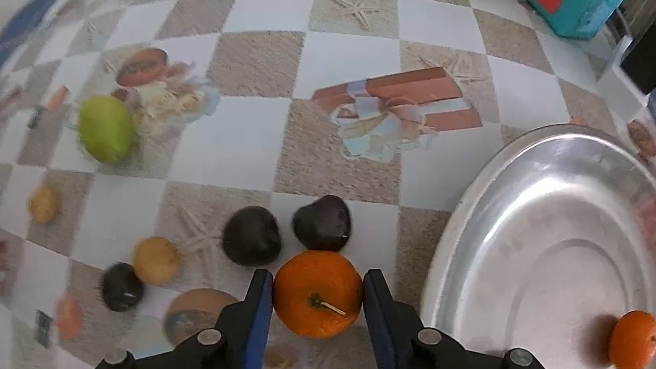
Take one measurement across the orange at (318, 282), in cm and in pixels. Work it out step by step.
Physical size: about 3.5 cm
Edges: (315, 337), (320, 250)
Size in the image = sqrt((320 - 315)^2 + (337 - 250)^2) = 87 px
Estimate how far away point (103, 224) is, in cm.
16.5
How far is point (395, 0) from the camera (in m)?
0.210
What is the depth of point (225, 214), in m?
0.162
